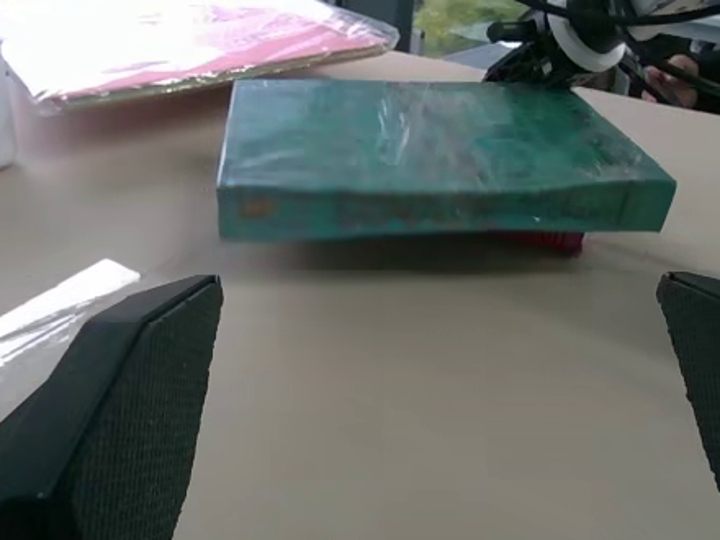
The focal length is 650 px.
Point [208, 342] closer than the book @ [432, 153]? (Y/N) Y
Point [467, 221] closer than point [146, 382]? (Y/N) N
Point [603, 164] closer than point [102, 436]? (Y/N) N
